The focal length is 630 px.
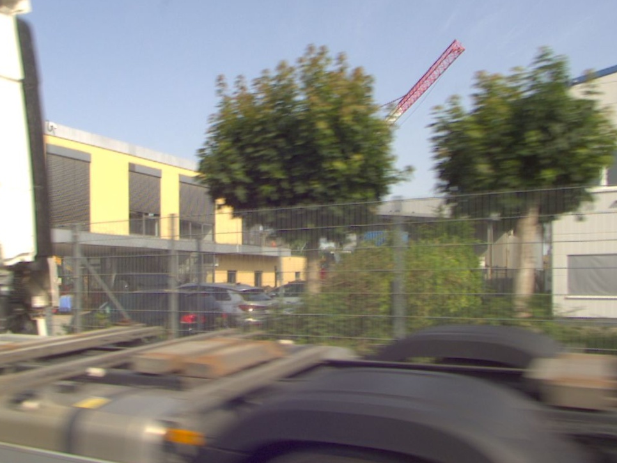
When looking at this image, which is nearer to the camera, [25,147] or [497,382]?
[497,382]

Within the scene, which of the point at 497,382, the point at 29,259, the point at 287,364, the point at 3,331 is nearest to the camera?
the point at 497,382

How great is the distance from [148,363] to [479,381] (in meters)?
1.73

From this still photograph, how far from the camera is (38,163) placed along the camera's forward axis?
18.0 feet

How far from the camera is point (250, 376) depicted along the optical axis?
12.5 feet

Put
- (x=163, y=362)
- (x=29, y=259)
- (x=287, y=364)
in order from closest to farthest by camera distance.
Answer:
1. (x=163, y=362)
2. (x=287, y=364)
3. (x=29, y=259)

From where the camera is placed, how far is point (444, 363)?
12.1 feet

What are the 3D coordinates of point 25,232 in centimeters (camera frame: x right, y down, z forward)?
(-249, 0, 529)

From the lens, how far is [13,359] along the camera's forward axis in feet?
12.0

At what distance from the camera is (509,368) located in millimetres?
3625

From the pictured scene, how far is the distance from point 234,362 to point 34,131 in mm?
3400

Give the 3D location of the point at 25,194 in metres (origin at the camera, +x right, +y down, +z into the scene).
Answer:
(-2.51, -0.33, 5.34)

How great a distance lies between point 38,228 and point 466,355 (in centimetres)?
382

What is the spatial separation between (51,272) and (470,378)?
399 cm

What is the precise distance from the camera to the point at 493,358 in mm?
3449

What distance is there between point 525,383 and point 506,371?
0.38 ft

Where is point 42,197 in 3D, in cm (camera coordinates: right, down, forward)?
(-241, -31, 547)

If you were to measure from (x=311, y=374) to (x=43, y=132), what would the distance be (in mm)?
3503

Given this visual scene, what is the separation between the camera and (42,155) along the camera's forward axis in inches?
217

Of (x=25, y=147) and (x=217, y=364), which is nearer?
(x=217, y=364)

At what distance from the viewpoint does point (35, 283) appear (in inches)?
227

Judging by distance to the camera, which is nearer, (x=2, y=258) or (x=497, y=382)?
(x=497, y=382)

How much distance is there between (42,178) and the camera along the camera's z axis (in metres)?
5.54
